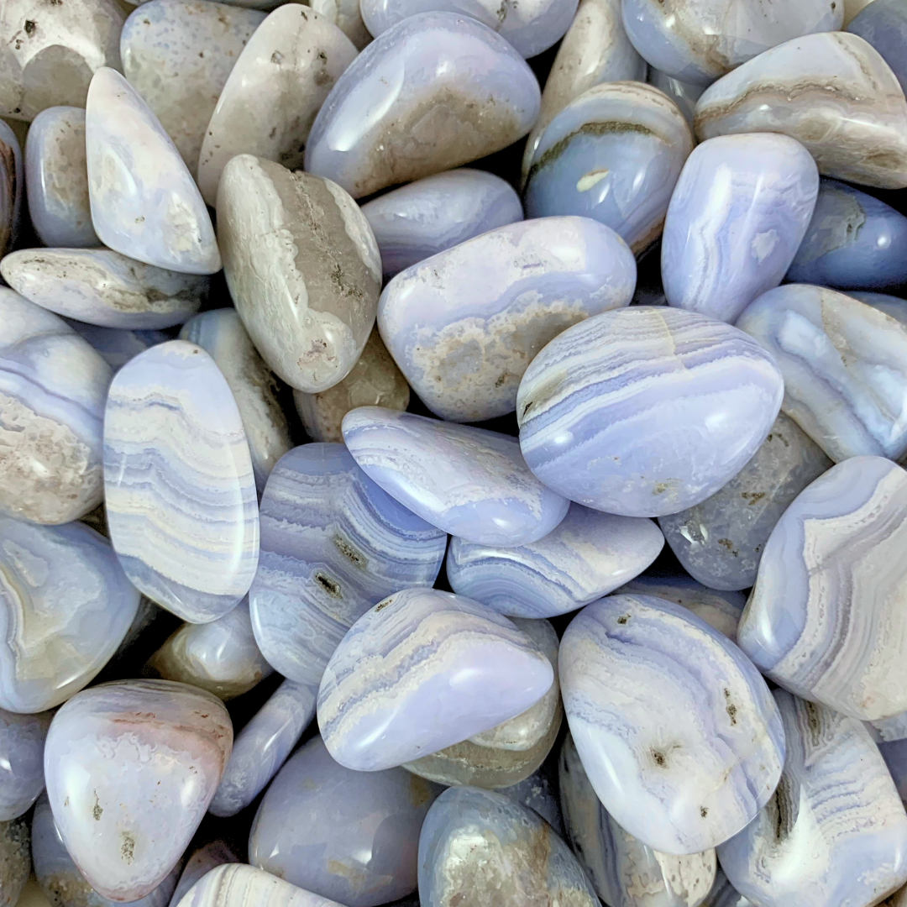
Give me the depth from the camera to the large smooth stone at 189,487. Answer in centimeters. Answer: 11.4 cm
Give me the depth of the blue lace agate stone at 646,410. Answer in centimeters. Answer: 10.5 cm
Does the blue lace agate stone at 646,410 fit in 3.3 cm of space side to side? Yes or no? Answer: Yes
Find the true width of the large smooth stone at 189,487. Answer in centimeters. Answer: 1.6 cm
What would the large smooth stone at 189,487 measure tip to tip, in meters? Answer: 0.030 m
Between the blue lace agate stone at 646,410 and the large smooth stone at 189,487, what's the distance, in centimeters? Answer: 4.9 cm
